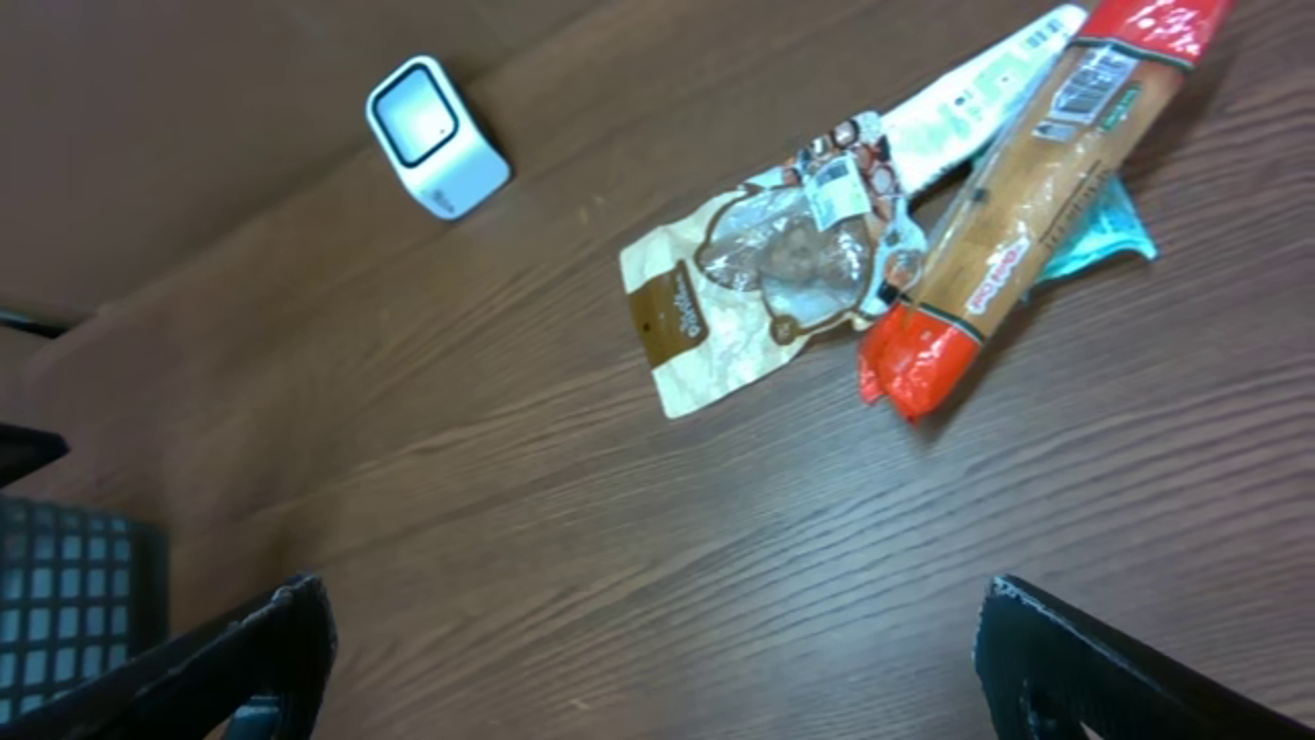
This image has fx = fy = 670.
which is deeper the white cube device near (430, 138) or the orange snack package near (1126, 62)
white cube device
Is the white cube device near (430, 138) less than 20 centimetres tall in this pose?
yes
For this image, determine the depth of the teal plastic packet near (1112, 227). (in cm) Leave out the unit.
39.9
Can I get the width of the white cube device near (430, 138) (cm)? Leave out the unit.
8.6
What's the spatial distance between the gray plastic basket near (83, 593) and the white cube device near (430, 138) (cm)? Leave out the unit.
54.3
